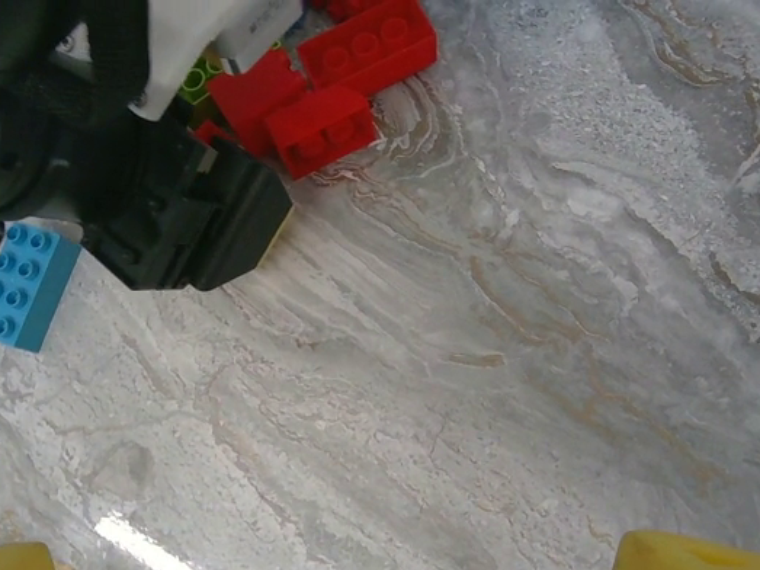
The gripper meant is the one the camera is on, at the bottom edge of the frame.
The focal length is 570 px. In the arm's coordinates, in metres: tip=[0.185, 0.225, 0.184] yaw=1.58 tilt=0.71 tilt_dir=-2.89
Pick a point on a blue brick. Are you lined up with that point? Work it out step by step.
Blue brick: at (34, 262)
Where the gripper would land if lowered straight down: (411, 515)
Offset right in the image ≈ -0.187 m
Offset up in the image ≈ 0.131 m
Image right, in the arm's axes = (cos(yaw), sin(yaw)) = (cos(1.58), sin(1.58)) = (-0.009, 1.000)
Image up, in the arm's axes = (-sin(yaw), cos(yaw)) = (-1.000, -0.009)
Move = offset right · image right + offset up · image up = -0.187 · (-0.009, 1.000) + 0.131 · (-1.000, -0.009) = (-0.129, -0.188) m
New position = tip + move = (0.185, 0.225) + (-0.129, -0.188) = (0.056, 0.037) m
Length of the move = √((-0.129)² + (-0.188)²) = 0.228 m
Lined up (within 0.02 m)? 0.228 ≥ 0.02, so no
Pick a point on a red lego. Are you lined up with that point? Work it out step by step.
Red lego: at (329, 124)
Where the gripper would land if lowered straight down: (411, 515)
Offset right in the image ≈ -0.025 m
Offset up in the image ≈ 0.178 m
Image right, in the arm's axes = (cos(yaw), sin(yaw)) = (cos(1.58), sin(1.58)) = (-0.009, 1.000)
Image up, in the arm's axes = (-sin(yaw), cos(yaw)) = (-1.000, -0.009)
Move = offset right · image right + offset up · image up = -0.025 · (-0.009, 1.000) + 0.178 · (-1.000, -0.009) = (-0.178, -0.027) m
New position = tip + move = (0.185, 0.225) + (-0.178, -0.027) = (0.007, 0.198) m
Length of the move = √((-0.178)² + (-0.027)²) = 0.180 m
Lined up (within 0.02 m)? 0.180 ≥ 0.02, so no
